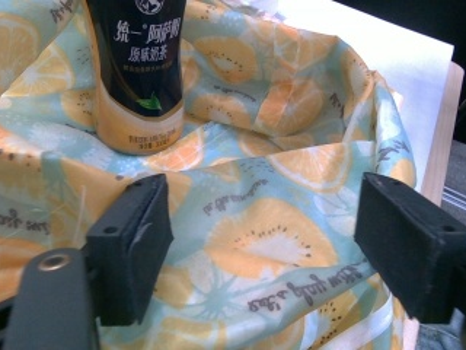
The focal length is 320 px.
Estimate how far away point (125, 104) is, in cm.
18.1
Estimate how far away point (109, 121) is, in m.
0.190
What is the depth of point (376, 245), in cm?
8.8
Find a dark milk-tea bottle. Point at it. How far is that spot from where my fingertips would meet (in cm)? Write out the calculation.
Where the fingertips would meet: at (261, 193), depth ~ 11.2 cm
Dark milk-tea bottle: at (137, 72), depth ~ 16.9 cm
Ahead = object depth - fingertip depth = 16.9 - 11.2 = 5.7 cm
Right of the fingertips ~ -6.1 cm
Down from the fingertips ~ -6.1 cm
Total distance = sqrt(ahead**2 + right**2 + down**2) = sqrt(5.7**2 + (-6.1)**2 + (-6.1)**2) = 10.3 cm
